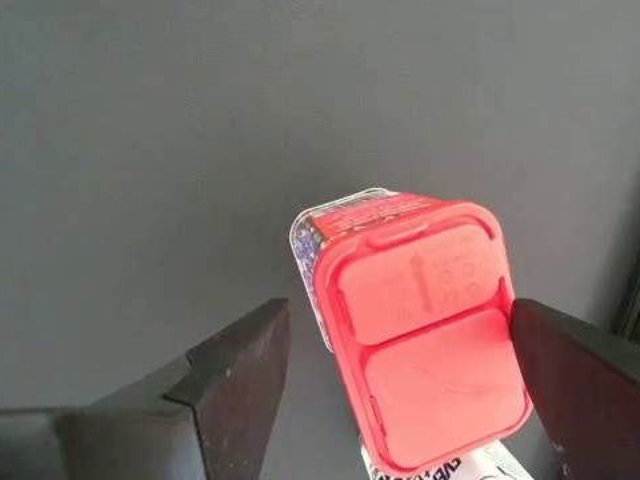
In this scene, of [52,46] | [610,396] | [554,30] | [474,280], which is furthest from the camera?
[554,30]

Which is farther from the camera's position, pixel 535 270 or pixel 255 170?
pixel 535 270

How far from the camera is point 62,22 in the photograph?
153 mm

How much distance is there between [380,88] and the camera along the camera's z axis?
17.2cm

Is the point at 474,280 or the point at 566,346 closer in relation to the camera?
the point at 566,346

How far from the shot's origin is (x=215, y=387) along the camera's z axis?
70 mm

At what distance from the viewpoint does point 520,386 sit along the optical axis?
0.358ft

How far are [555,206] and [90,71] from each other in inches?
7.69

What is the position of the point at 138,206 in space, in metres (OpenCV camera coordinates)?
(-0.067, -0.013, 0.167)

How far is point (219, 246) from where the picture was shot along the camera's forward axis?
17.3cm

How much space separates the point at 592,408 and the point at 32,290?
0.587ft

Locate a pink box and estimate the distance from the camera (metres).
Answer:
[416, 327], 0.102 metres

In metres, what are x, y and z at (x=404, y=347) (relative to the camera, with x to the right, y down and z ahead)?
(0.020, 0.026, 0.103)

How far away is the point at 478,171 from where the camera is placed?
0.601ft

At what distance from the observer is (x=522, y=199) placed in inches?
7.41

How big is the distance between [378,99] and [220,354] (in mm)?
128

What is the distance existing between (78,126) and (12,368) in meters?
0.093

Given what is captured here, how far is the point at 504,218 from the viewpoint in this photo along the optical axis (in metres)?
0.188
